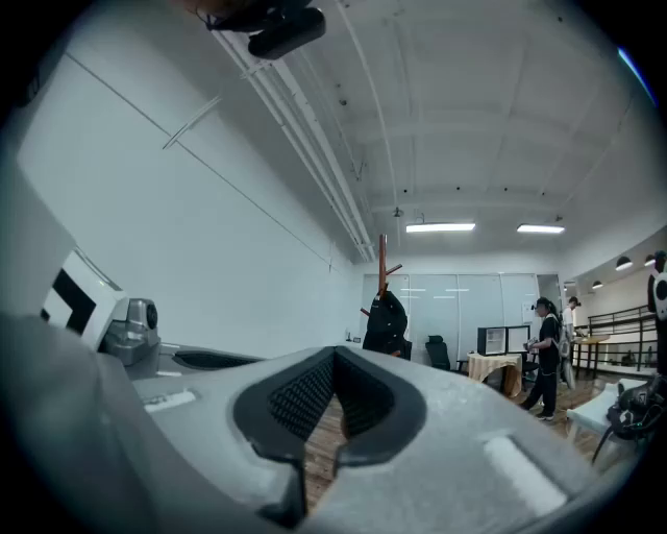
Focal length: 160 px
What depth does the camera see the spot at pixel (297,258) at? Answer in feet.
5.8 feet

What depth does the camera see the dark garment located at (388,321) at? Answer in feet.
1.7 feet

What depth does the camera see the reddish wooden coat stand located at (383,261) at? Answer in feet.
2.3 feet

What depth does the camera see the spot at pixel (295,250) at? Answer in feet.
5.7 feet

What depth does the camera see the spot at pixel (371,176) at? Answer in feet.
8.4 feet

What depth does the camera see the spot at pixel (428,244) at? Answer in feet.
11.0 feet

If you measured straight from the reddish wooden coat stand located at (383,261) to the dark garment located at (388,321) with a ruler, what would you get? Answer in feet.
0.9 feet

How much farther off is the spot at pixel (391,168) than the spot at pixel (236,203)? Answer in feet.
1.8 feet

